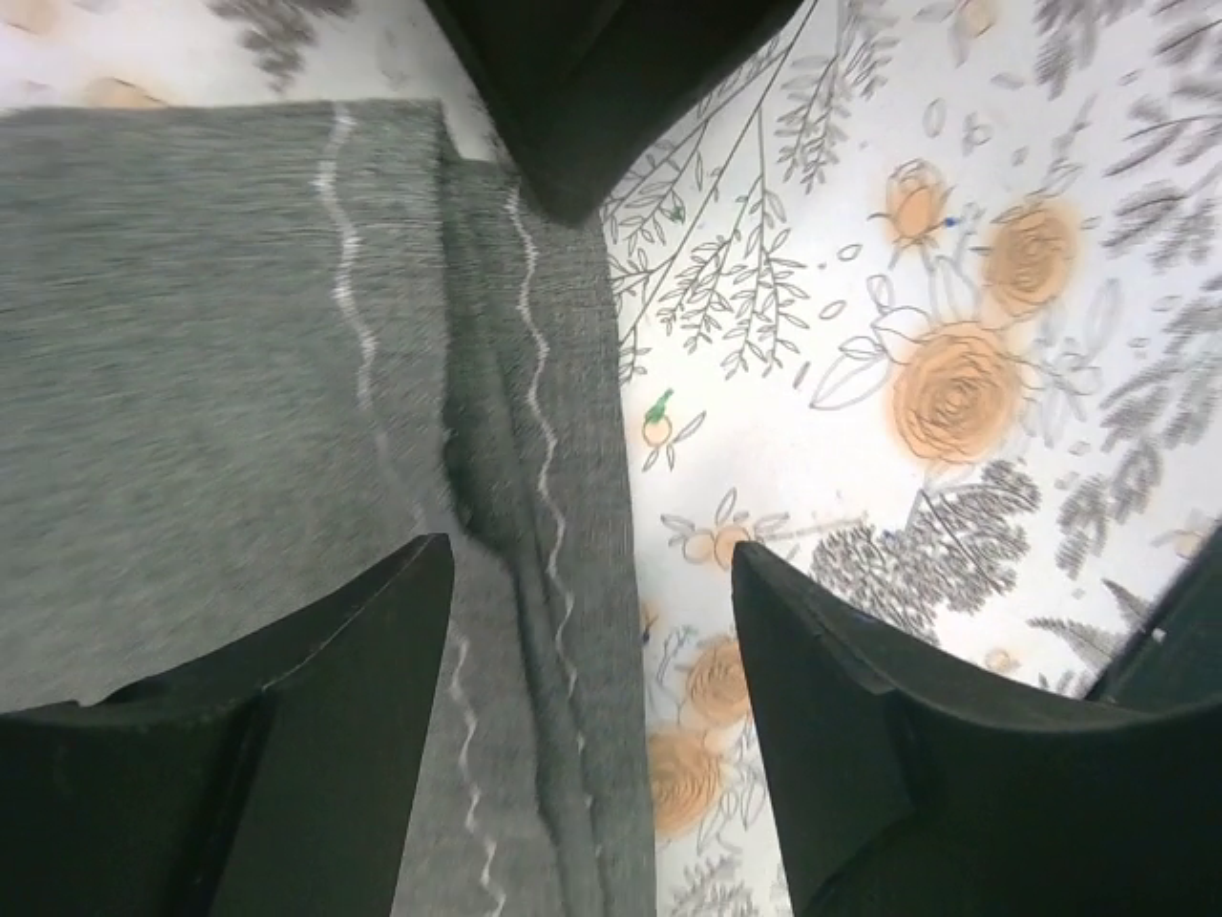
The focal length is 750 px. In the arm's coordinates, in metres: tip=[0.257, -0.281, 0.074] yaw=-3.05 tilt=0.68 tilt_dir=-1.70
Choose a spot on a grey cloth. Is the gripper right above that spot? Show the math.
Grey cloth: pixel (298, 339)
Spot straight below the gripper: (558, 492)
Error right in the image ≈ -0.063 m
Error up in the image ≈ 0.040 m
Image right, in the arm's axes = (cos(yaw), sin(yaw)) = (cos(-3.05), sin(-3.05)) = (-0.996, -0.091)
Image up, in the arm's axes = (-sin(yaw), cos(yaw)) = (0.091, -0.996)
Move = error right × image right + error up × image up = -0.063 × (-0.996, -0.091) + 0.040 × (0.091, -0.996) = (0.066, -0.034) m
New position = tip + move = (0.257, -0.281) + (0.066, -0.034) = (0.323, -0.315) m
Length of the move = √(0.066² + (-0.034)²) = 0.074 m
Lined up (within 0.02 m)? 0.074 ≥ 0.02, so no
